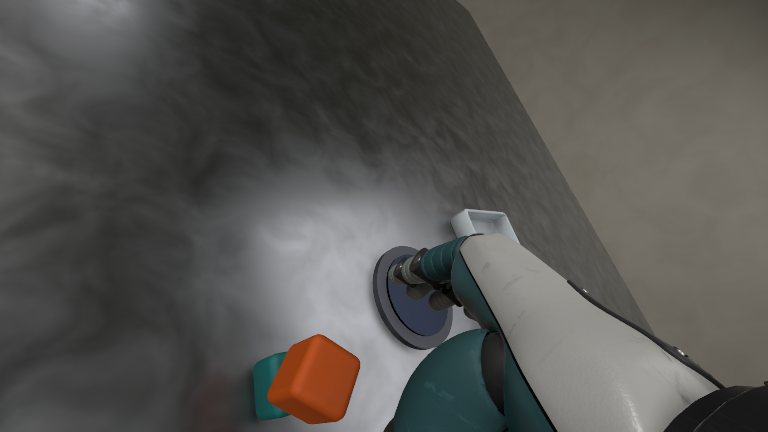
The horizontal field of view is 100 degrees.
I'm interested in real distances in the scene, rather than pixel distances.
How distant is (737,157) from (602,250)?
98.82 inches

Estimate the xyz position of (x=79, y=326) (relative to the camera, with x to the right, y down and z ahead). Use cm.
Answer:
(-18.3, 6.6, 19.6)

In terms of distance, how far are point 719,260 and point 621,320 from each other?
3571mm

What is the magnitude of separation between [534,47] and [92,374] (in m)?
4.37

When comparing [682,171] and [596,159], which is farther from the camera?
[596,159]

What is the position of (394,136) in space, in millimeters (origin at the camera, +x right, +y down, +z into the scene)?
(17, -132, 544)

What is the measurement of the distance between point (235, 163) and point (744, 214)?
140.88 inches

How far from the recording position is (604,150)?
3.12m

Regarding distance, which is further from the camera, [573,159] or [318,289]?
[573,159]

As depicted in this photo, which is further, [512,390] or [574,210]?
[574,210]

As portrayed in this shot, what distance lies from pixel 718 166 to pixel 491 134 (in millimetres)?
2891

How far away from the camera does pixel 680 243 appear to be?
8.908 feet

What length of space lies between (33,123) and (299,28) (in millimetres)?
378

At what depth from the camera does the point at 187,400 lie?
0.21 meters

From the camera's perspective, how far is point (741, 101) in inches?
98.27

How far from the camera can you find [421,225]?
47.5 centimetres

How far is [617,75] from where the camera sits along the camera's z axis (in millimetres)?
3069

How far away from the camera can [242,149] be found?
1.093 feet

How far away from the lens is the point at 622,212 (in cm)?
300.5

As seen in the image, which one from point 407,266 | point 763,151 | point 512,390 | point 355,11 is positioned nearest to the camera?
point 512,390

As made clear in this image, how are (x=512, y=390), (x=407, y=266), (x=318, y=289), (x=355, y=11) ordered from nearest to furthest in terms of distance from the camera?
1. (x=512, y=390)
2. (x=407, y=266)
3. (x=318, y=289)
4. (x=355, y=11)

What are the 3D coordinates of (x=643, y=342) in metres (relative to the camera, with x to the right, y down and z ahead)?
(0.056, 0.027, 0.070)

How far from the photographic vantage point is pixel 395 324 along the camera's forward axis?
346 millimetres
